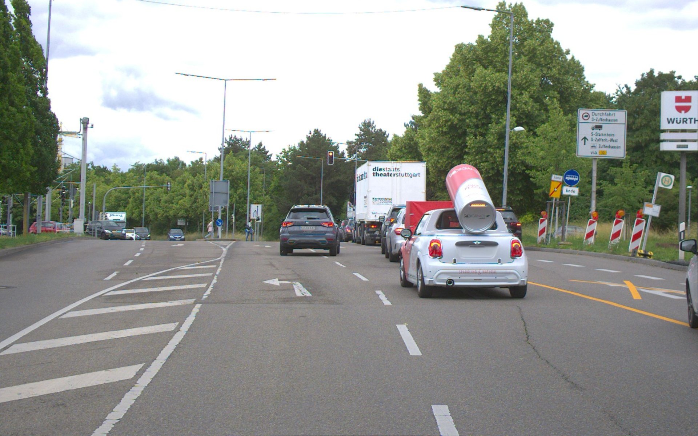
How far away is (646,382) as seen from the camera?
10588 mm

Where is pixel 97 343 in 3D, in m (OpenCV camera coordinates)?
(-2.51, 1.31, 12.60)

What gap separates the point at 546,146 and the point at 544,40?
11.9 meters

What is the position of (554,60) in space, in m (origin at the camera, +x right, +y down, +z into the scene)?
(10.53, -7.72, 63.23)

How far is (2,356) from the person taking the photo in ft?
37.7

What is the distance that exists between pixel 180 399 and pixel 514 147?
5293cm

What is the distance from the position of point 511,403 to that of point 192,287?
12028 millimetres

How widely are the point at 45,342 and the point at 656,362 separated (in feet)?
20.0

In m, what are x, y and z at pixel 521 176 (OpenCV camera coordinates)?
(8.71, -1.87, 62.08)

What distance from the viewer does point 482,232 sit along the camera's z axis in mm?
19194

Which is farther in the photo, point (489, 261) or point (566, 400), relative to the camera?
point (489, 261)

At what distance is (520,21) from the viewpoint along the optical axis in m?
65.4

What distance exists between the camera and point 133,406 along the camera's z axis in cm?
891

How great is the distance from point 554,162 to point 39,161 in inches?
841

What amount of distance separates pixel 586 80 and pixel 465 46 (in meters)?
6.67

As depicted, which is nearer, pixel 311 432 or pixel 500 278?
pixel 311 432

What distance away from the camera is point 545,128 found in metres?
62.4

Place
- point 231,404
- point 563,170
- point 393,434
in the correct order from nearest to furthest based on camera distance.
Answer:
1. point 393,434
2. point 231,404
3. point 563,170

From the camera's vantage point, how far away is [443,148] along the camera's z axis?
66915 mm

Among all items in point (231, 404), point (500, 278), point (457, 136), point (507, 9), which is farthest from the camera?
point (457, 136)

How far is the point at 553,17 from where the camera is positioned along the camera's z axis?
6464 cm

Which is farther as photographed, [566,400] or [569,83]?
[569,83]

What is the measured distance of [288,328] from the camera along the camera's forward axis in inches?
571
